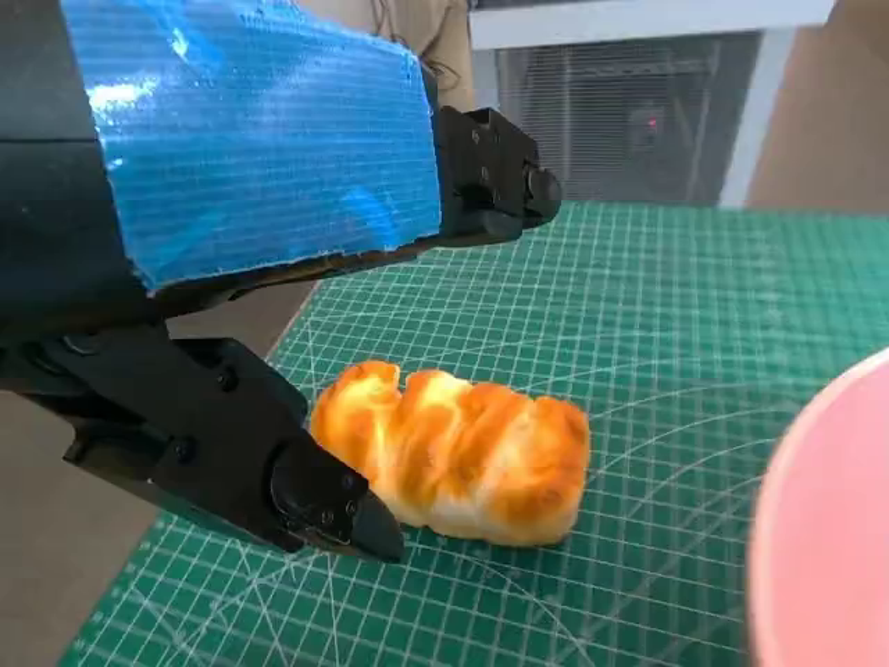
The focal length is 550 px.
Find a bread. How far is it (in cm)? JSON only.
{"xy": [477, 462], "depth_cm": 19.3}
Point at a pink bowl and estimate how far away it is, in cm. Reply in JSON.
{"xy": [820, 545], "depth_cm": 13.2}
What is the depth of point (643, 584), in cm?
19.6
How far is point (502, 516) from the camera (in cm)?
19.0
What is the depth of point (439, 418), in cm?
20.7
